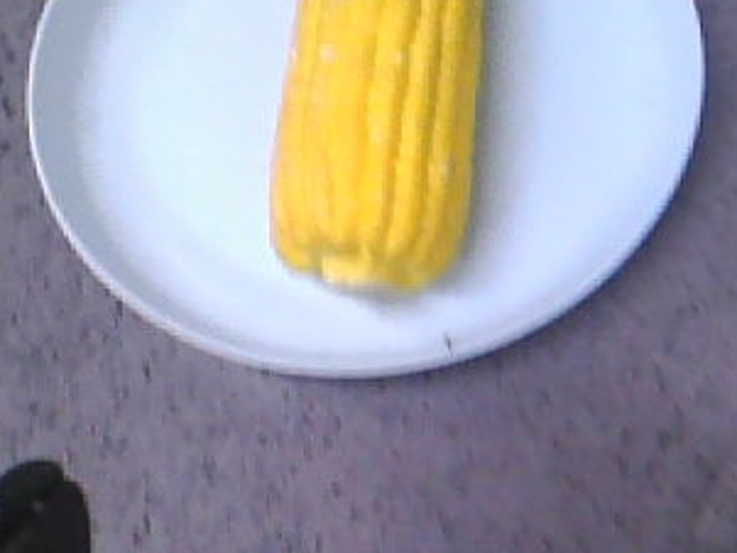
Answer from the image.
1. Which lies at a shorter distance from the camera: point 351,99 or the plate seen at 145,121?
point 351,99
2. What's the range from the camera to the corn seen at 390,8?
approximately 0.301 meters
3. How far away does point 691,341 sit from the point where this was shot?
approximately 0.316 meters
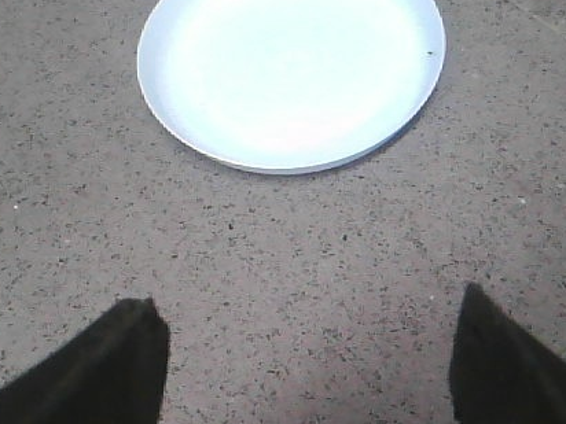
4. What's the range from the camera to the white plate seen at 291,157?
approximately 0.373 meters
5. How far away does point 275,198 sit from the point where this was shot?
approximately 0.368 meters
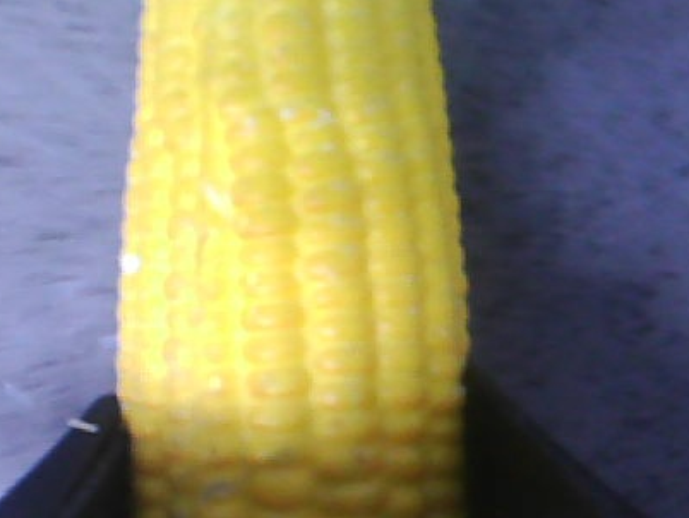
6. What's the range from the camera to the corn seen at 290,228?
approximately 0.091 meters
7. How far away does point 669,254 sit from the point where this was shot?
approximately 0.165 meters
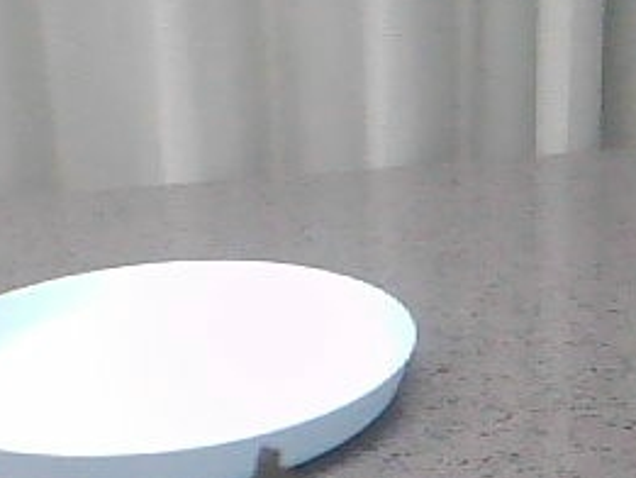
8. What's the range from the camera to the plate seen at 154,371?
approximately 0.446 meters
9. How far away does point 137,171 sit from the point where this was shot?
approximately 0.757 meters
